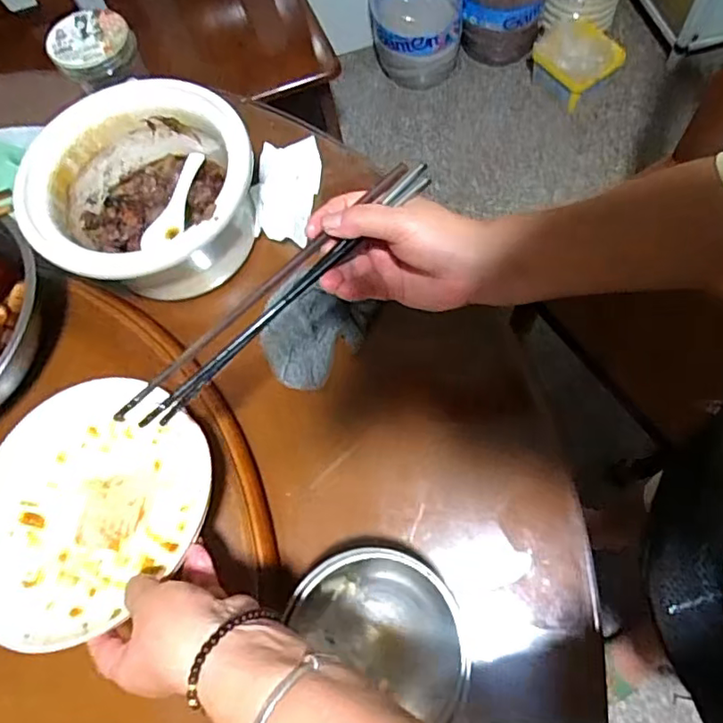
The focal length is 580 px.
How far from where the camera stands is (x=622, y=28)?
1.411m

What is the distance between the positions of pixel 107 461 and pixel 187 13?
1176mm

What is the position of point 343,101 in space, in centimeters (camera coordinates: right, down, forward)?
(-4.8, -75.1, 159.3)

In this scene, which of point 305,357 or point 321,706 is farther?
point 305,357

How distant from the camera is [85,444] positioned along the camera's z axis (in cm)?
52.2

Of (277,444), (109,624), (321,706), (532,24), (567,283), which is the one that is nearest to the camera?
(321,706)

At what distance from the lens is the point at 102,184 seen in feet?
2.027

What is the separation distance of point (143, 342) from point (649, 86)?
145.2 cm

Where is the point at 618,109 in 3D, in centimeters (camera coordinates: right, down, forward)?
(68.0, -66.9, 140.6)

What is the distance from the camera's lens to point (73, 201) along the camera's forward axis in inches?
23.35

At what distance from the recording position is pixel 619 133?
1.414 metres

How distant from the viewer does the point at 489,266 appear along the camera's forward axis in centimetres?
36.9

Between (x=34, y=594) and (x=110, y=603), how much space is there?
6.8cm

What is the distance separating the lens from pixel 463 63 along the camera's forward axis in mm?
1532

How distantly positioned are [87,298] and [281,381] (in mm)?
209

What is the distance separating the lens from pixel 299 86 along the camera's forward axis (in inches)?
43.79

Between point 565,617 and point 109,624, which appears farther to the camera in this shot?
point 565,617

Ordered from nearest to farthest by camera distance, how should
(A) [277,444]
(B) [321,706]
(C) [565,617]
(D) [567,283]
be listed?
(B) [321,706] → (D) [567,283] → (C) [565,617] → (A) [277,444]

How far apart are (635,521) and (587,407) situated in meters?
0.234

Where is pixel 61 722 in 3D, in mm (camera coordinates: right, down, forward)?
(-218, 261, 494)

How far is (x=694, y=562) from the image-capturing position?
349 millimetres

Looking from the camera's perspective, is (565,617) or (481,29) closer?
(565,617)

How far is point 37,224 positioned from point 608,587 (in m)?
1.119
